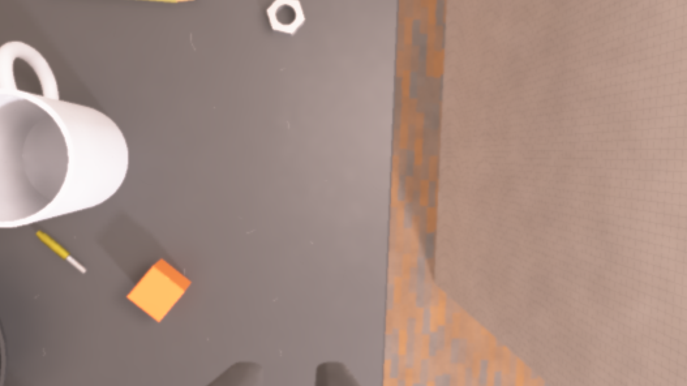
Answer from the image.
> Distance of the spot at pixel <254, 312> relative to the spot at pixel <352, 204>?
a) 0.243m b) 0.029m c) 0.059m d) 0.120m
d) 0.120m
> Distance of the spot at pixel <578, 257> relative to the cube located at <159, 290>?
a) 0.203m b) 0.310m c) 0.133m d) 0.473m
d) 0.473m
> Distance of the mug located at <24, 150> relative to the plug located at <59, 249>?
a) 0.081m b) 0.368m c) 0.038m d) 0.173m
a) 0.081m
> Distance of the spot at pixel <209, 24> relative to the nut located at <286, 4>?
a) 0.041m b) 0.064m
b) 0.064m
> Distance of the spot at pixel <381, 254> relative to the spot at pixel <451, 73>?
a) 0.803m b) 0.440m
a) 0.803m
